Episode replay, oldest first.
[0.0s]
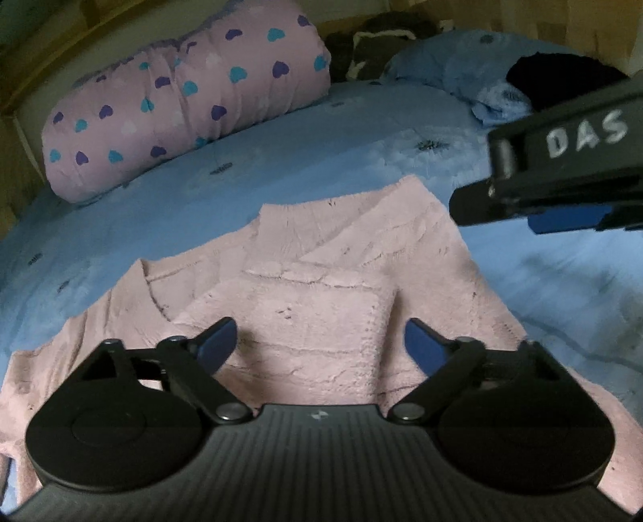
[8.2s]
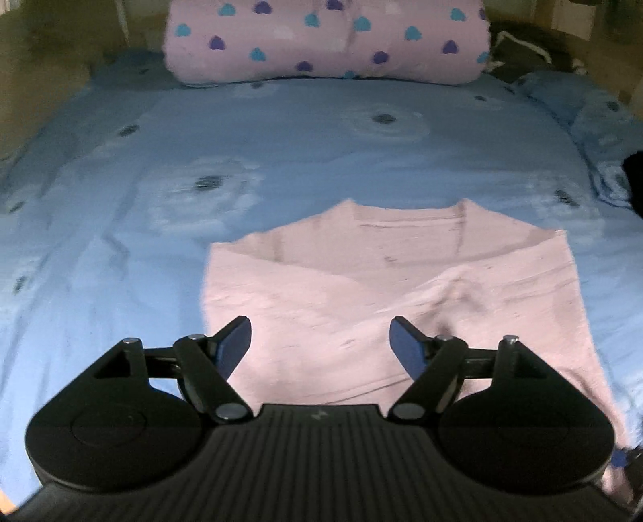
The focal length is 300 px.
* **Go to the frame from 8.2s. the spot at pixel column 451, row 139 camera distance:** 50.4 cm
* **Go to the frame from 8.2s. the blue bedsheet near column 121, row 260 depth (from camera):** 33.3 cm
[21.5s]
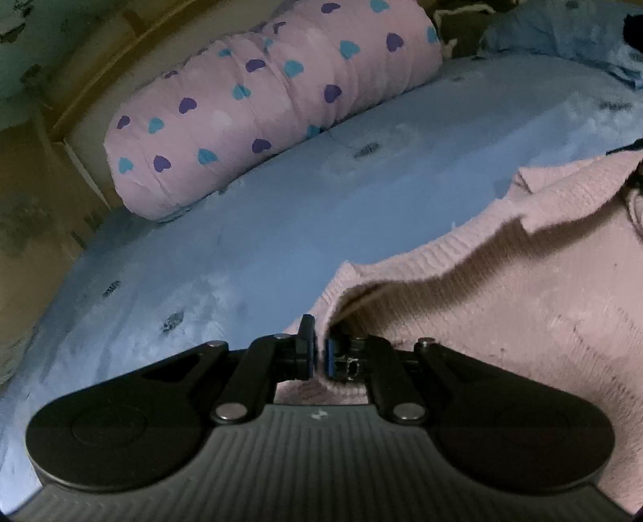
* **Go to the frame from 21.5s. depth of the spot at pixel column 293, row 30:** 50.4 cm
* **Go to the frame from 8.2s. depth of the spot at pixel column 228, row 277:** 28.4 cm
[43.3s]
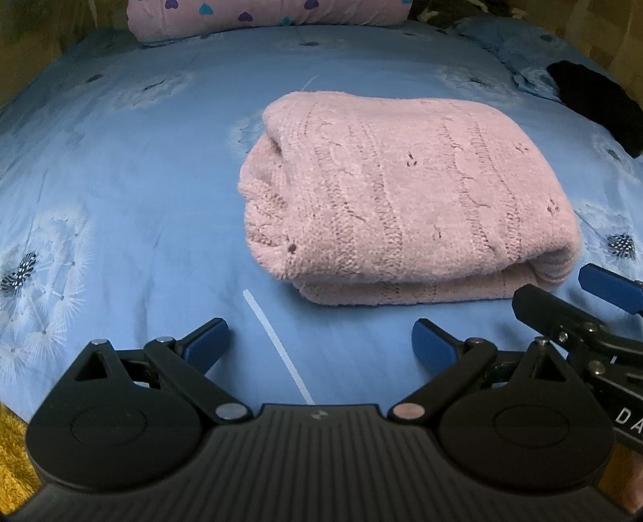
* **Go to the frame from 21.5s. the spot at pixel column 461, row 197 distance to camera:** 23.0 cm
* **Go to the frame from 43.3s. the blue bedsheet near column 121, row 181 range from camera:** 24.6 cm
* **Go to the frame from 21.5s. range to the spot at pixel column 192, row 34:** 86.6 cm
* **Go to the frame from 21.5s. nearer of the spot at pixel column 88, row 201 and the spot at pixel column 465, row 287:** the spot at pixel column 465, row 287
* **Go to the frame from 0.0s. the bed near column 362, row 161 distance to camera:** 37.6 cm
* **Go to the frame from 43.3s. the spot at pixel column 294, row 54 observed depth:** 49.3 cm
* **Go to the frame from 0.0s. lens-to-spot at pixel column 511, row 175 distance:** 6.3 cm
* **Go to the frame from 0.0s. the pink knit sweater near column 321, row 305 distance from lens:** 16.5 cm
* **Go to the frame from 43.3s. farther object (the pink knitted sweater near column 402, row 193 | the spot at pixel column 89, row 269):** the spot at pixel column 89, row 269
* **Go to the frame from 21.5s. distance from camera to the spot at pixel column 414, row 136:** 39.8 cm
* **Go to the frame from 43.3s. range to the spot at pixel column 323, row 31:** 64.9 cm
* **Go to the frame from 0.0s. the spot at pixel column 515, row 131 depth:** 6.0 cm
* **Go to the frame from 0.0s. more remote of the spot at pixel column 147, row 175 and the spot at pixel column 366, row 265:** the spot at pixel column 147, row 175
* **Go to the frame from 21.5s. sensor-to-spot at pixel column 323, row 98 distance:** 55.5 cm
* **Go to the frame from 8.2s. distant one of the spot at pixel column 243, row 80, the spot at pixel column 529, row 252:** the spot at pixel column 243, row 80
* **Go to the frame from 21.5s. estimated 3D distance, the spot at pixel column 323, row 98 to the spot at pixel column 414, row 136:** 25.0 cm
